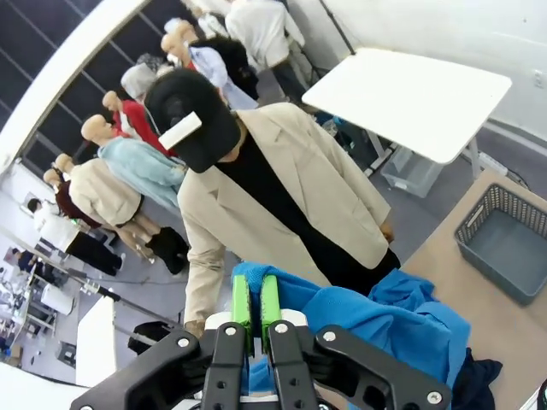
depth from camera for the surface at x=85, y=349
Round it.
about 180 centimetres

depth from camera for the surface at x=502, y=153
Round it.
about 174 centimetres

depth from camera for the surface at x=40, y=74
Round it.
about 415 centimetres

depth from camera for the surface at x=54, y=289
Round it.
about 450 centimetres

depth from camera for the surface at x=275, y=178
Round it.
about 83 centimetres

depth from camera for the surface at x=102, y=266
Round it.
about 380 centimetres

